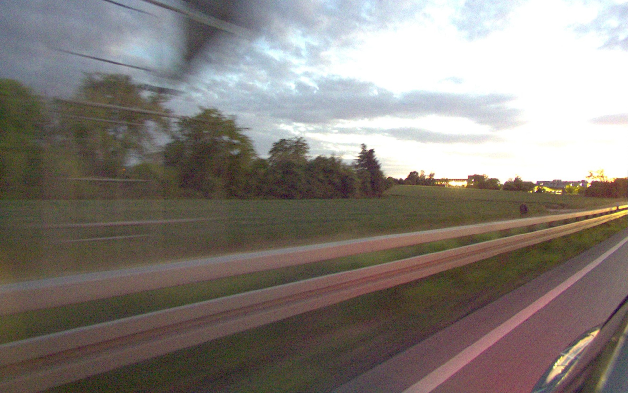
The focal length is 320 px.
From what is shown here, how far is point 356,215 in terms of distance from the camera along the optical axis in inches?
787

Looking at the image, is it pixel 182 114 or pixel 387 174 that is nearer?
pixel 182 114

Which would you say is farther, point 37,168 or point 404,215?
point 37,168

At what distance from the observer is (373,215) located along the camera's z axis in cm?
2089

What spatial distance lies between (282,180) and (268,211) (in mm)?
21775

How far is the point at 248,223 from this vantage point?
47.6 feet

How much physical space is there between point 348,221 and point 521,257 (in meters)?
9.64

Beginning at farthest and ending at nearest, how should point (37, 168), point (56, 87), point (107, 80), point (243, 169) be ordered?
point (243, 169) > point (37, 168) > point (107, 80) > point (56, 87)

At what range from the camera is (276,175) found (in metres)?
42.7

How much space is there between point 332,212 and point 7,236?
15545 millimetres

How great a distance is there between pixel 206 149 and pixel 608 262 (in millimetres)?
38155

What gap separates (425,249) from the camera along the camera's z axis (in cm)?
890

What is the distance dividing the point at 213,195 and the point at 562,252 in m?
32.5

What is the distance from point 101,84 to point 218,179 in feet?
131

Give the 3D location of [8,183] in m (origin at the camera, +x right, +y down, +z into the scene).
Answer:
(-23.59, -0.68, 25.47)

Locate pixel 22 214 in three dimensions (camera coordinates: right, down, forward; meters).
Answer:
(-12.88, 0.95, 14.53)

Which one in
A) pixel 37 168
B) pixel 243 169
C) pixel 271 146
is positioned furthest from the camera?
pixel 271 146

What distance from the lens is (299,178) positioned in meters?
44.1

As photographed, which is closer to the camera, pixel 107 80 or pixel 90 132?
pixel 107 80

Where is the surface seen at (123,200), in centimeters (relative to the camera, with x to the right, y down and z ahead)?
(-1494, 63, 2598)

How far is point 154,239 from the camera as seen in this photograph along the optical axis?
1124 cm

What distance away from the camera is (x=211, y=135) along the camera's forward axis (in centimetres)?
3921

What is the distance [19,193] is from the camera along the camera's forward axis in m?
25.6
